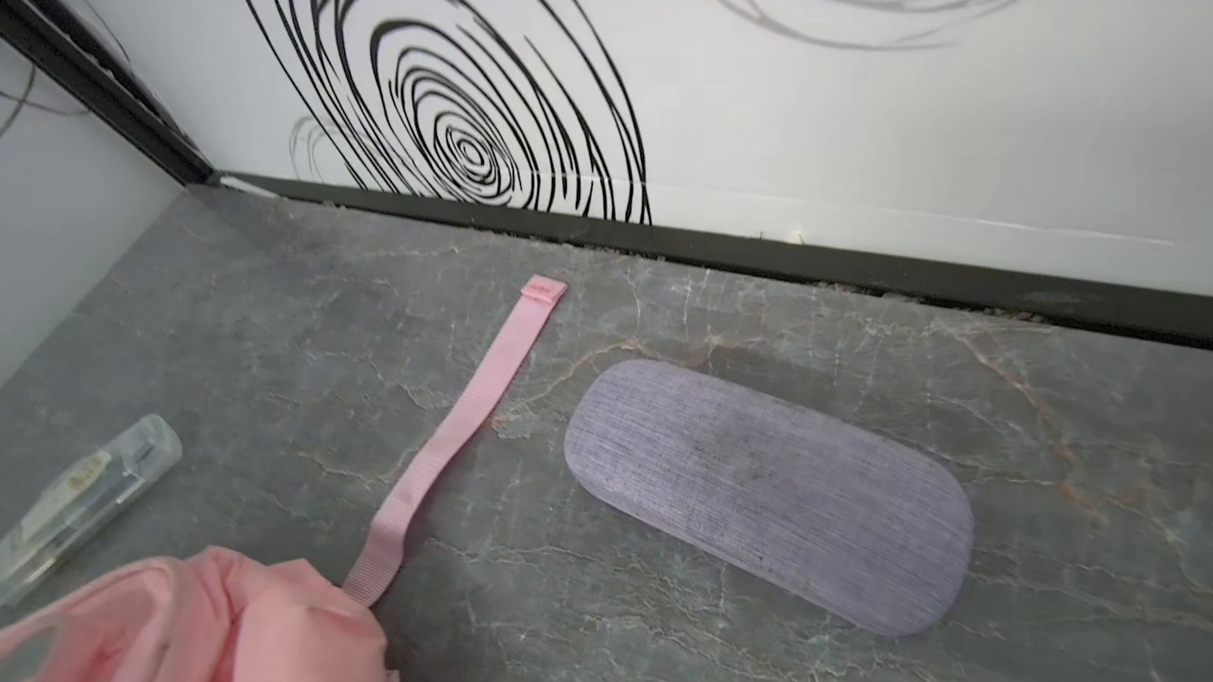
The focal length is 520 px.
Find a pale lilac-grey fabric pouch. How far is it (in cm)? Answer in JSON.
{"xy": [810, 501], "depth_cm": 18.0}
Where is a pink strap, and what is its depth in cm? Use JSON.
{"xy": [377, 565], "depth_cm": 26.1}
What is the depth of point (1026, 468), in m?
0.198
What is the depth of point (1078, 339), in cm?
21.4
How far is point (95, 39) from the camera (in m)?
0.488
